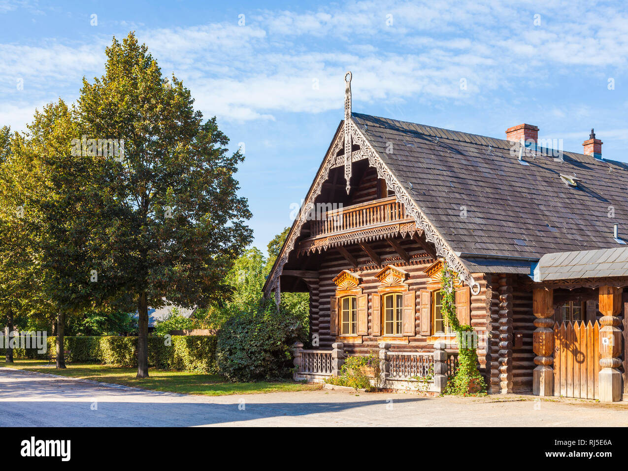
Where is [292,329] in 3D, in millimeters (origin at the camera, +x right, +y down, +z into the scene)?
(-777, 3461, 24643)

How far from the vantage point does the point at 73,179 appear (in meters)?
27.0

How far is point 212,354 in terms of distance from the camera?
30656mm

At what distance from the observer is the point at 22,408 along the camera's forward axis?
16211 millimetres

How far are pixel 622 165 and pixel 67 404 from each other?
81.9ft

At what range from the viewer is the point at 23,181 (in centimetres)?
3280

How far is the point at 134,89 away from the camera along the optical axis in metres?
28.0

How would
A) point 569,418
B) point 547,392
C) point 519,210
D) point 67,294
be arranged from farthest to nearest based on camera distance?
point 67,294, point 519,210, point 547,392, point 569,418

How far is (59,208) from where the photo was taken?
86.7ft

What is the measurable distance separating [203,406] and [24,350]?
37.4 m

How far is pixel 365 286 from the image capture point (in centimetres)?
2471

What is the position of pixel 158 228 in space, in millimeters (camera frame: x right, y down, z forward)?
(-5841, -269, 25301)

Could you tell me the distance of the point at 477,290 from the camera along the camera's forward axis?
664 inches

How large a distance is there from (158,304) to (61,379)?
499cm

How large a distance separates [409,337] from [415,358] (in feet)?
9.02

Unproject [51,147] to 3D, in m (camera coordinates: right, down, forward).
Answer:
(-11.57, -3.88, 29.68)

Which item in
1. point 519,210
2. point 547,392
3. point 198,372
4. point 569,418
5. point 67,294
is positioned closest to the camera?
point 569,418

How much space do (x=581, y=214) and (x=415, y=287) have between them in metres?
6.36

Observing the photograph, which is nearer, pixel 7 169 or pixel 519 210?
pixel 519 210

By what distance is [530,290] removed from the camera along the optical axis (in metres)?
19.2

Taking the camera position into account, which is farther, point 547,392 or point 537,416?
point 547,392

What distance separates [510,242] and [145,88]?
16311 mm

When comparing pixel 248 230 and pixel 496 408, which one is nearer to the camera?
pixel 496 408
